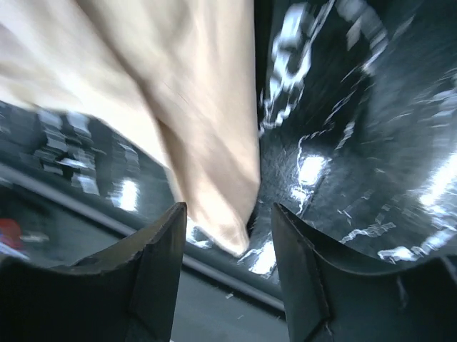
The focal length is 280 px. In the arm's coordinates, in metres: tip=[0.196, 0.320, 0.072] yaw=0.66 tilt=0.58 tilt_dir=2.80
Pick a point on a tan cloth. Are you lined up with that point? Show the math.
Tan cloth: at (208, 157)
Spot straight below the gripper: (259, 167)
Offset right in the image: about -0.039 m
Offset up in the image: about 0.005 m
Image right, in the arm's axes = (cos(yaw), sin(yaw)) = (cos(0.66), sin(0.66)) = (0.790, 0.613)
Image up, in the arm's axes = (-sin(yaw), cos(yaw)) = (-0.613, 0.790)
Move = offset right * image right + offset up * image up = -0.039 * (0.790, 0.613) + 0.005 * (-0.613, 0.790) = (-0.034, -0.020) m
Goal = tip + move = (0.196, 0.320) + (-0.034, -0.020) = (0.162, 0.300) m
Length of the move = sqrt((-0.034)^2 + (-0.020)^2) = 0.039 m
Lined up (within 0.02 m)? 0.039 >= 0.02, so no
